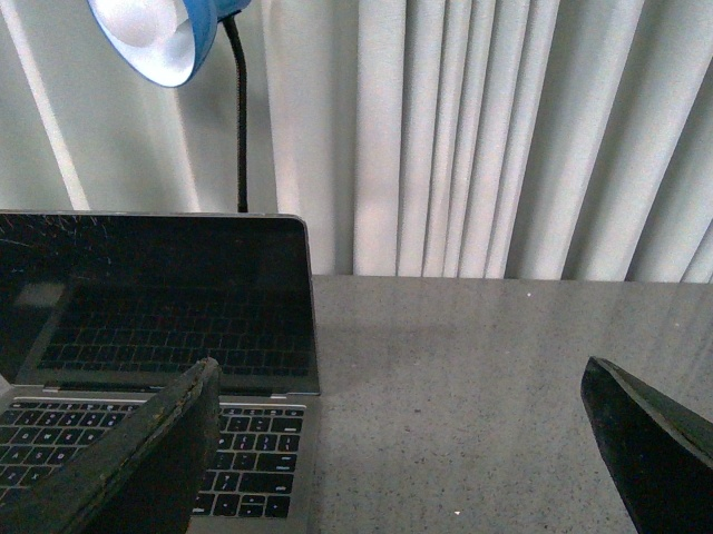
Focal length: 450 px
Query: How far should I advance the hand so its fingertips are level with the blue desk lamp at [167, 40]?
Result: 32.8 centimetres in the pointing direction.
Query: For pointing straight at the blue desk lamp at [167, 40], is the needed shift up or down in the camera frame?
Result: The gripper should go up.
Query: Left or right of the gripper: the blue desk lamp at [167, 40]?
Result: I'm going with left.
